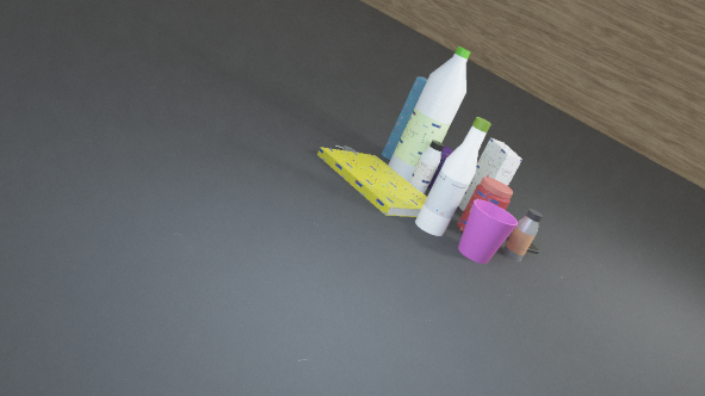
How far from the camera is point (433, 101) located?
1.347m

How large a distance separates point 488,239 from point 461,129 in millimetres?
1179

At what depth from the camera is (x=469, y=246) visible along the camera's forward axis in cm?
113.9

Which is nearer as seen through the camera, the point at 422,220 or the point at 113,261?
the point at 113,261

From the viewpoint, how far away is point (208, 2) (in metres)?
2.382

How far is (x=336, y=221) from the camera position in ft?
3.465

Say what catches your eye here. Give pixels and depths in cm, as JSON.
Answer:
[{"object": "bottle", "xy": [523, 235], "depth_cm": 121.7}, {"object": "book", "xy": [376, 181], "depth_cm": 126.5}]

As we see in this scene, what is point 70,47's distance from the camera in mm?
1303

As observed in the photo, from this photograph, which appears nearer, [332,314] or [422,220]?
[332,314]

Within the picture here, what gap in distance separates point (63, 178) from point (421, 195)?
70.0 centimetres

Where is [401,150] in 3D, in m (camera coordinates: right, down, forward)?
(0.111, -0.105, 1.402)

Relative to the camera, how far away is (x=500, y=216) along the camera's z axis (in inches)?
46.42

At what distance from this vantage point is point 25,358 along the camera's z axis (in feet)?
1.774

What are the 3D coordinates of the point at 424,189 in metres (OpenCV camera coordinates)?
(0.159, -0.020, 1.375)

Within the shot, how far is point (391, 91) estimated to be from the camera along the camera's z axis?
234.5 centimetres

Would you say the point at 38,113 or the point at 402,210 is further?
the point at 402,210

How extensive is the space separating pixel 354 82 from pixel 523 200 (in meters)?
0.789

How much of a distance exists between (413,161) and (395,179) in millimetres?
86
